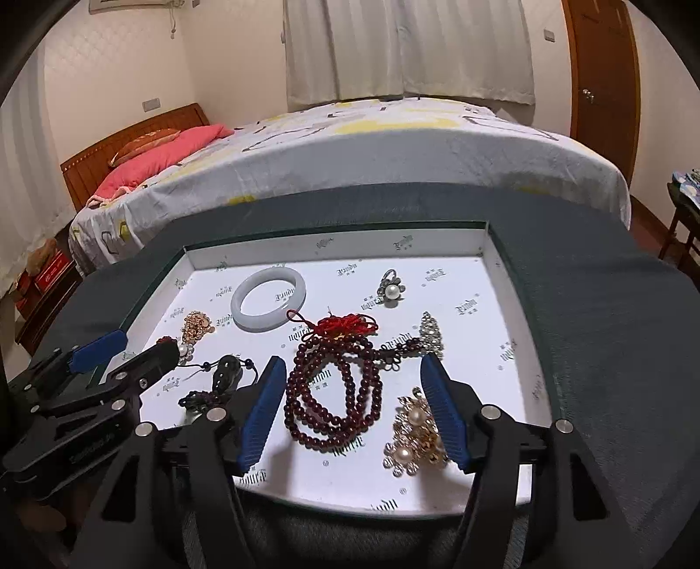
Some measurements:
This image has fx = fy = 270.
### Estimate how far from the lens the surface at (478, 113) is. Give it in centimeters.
~73.8 cm

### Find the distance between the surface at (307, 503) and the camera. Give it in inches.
~4.2 in

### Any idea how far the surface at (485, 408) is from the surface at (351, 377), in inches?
~3.8 in

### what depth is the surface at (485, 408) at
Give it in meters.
~0.073 m

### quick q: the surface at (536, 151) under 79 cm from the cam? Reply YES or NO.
YES

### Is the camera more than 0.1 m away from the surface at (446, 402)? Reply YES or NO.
NO

